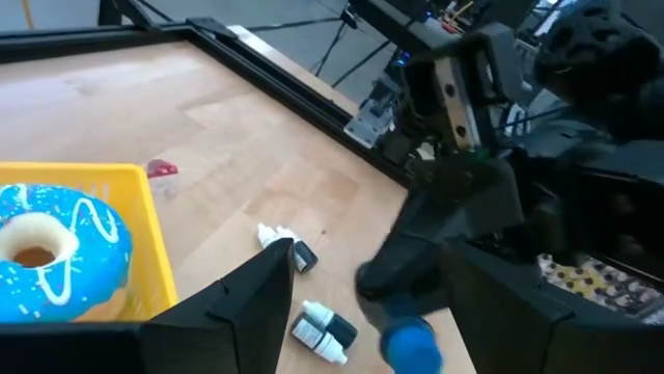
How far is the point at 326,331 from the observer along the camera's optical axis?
0.25 m

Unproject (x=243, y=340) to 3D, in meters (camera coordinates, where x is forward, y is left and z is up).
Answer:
(0.064, 0.017, -0.028)

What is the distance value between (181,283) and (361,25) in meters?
0.95

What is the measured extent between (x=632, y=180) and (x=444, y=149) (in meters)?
0.08

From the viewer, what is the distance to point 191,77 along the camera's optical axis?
444mm

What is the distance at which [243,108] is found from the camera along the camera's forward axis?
452mm

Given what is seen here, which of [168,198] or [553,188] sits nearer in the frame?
[553,188]

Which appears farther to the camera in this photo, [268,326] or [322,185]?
[322,185]

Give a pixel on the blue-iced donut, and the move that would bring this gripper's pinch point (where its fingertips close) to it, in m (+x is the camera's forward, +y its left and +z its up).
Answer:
[52, 249], offset (0.054, 0.149, -0.010)

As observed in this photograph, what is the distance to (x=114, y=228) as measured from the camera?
0.600 ft

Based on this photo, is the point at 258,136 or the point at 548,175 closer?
the point at 548,175

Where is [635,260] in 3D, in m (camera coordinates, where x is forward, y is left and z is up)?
(0.136, -0.123, -0.028)

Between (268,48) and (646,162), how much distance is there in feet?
1.99

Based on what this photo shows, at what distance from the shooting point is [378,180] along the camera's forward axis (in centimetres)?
48.3

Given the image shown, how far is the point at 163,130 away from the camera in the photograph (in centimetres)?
34.8

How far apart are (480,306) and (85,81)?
0.42 metres

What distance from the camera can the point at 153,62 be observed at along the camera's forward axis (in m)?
0.43

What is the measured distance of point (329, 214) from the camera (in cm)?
37.8
